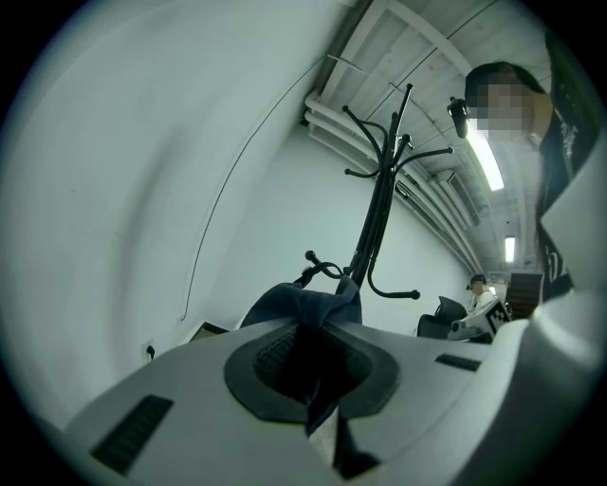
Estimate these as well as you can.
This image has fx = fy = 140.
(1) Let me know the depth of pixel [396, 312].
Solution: ~175.9 cm
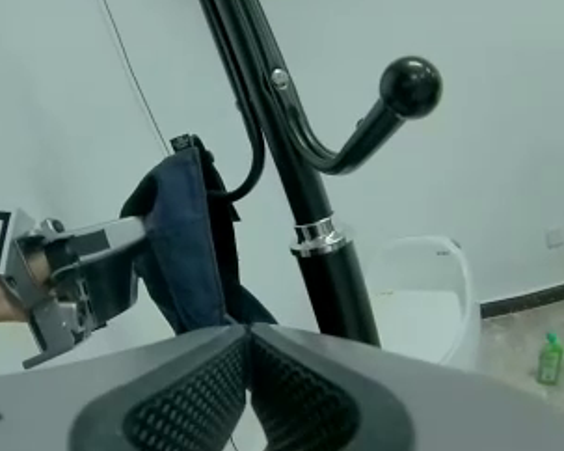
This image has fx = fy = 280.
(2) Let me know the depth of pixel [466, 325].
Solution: ~82.1 cm
